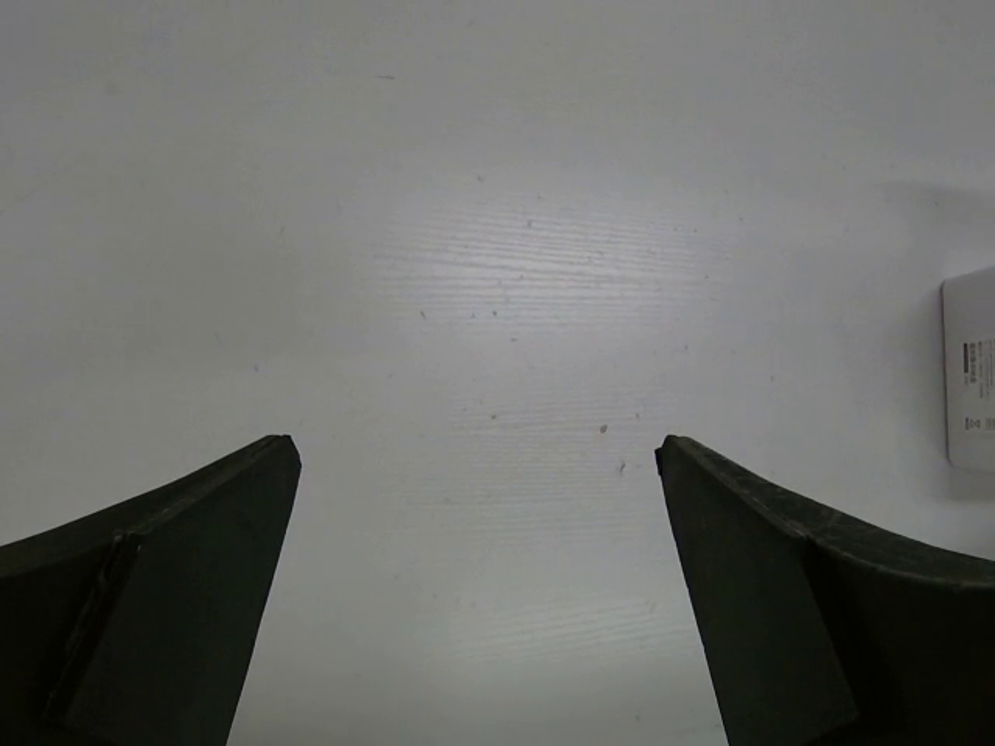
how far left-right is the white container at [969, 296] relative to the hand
342 mm to the right

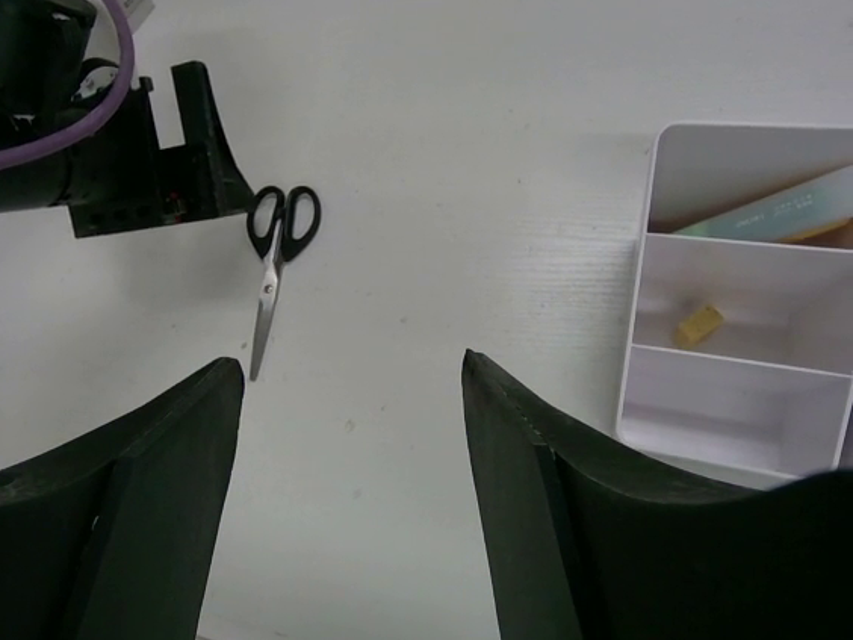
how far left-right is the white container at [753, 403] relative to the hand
224 mm to the right

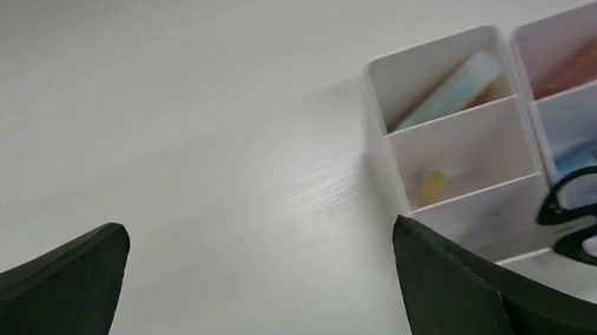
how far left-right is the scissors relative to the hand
203 mm to the right

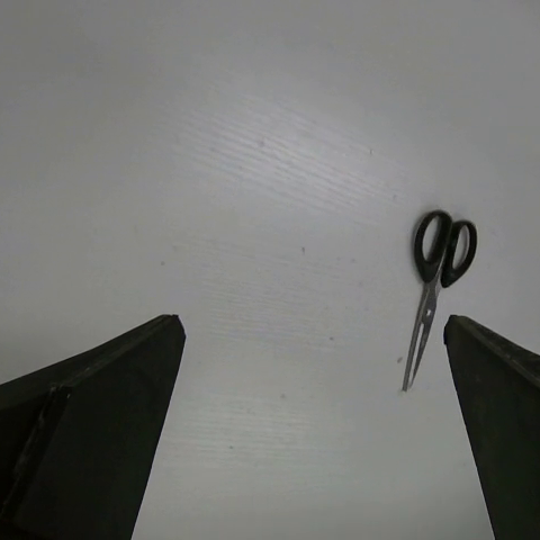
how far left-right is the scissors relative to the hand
97 mm to the right

